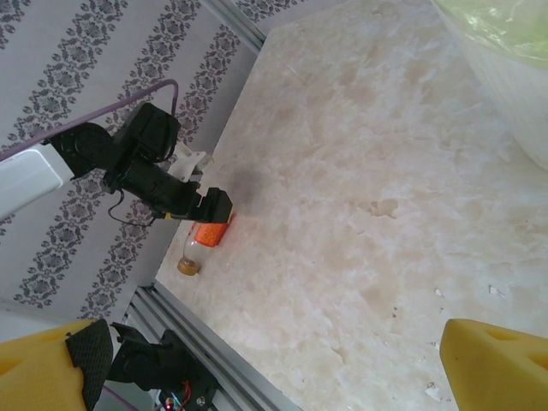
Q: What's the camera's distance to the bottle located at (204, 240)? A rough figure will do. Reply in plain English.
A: 64 centimetres or so.
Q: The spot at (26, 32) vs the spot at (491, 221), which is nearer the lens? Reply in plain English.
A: I'd say the spot at (491, 221).
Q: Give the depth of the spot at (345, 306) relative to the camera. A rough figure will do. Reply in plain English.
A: 43 centimetres or so.
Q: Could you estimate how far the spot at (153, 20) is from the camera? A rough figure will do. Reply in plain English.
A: That's 76 centimetres.
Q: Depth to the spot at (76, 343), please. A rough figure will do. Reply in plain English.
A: The camera is 8 centimetres from the spot at (76, 343).
